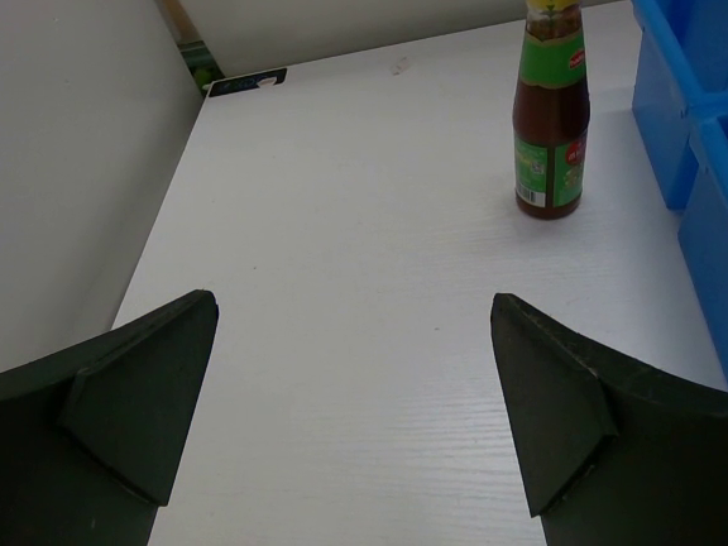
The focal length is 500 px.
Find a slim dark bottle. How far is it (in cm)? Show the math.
Position in the image: (550, 109)
Endpoints: (517, 89), (587, 89)
Size in the image = 587 − 517 = 70 px
Real size ≈ 4.4 cm
Distance = focal length × real size ÷ size in the image = 500 × 4.4 ÷ 70 = 31.4 cm
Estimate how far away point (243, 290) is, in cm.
44.8
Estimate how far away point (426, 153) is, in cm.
49.4
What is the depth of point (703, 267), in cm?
32.4
